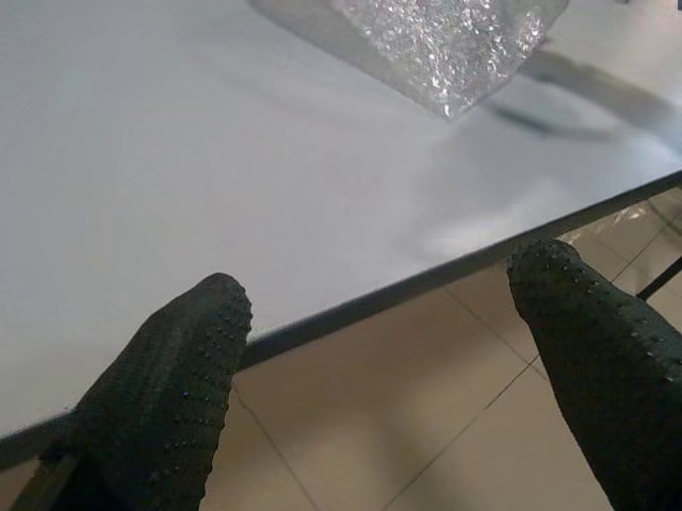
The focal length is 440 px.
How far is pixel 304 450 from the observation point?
776 mm

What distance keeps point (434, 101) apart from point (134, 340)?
7.15 inches

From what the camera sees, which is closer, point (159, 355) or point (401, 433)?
point (159, 355)

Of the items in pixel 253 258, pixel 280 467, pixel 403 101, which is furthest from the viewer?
pixel 280 467

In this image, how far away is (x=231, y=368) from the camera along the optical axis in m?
0.085

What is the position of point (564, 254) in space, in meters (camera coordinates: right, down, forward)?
(0.043, 0.000, 0.086)

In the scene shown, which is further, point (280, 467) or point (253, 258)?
point (280, 467)

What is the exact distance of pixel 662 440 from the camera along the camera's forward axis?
2.26 inches

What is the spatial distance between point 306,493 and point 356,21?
740 mm

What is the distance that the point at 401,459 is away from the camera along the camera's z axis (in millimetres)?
783

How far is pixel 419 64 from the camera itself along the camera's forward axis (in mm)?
212

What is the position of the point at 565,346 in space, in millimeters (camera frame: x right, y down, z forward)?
(40, 17, 79)

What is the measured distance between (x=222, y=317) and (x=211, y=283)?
0.011 metres

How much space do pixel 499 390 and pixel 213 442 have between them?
0.900 meters

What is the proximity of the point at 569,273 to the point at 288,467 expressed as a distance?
2.568 feet

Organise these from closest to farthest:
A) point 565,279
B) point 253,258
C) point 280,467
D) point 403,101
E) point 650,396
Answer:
point 650,396, point 565,279, point 253,258, point 403,101, point 280,467

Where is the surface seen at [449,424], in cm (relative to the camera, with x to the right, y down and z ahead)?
(19.6, 32.4, 82.6)

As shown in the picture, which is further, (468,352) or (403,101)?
(468,352)

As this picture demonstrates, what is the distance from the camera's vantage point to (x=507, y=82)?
0.730ft

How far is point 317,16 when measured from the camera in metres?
0.219

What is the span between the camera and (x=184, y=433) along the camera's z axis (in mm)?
65

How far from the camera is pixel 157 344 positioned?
67mm

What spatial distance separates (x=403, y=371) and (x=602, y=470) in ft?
2.758
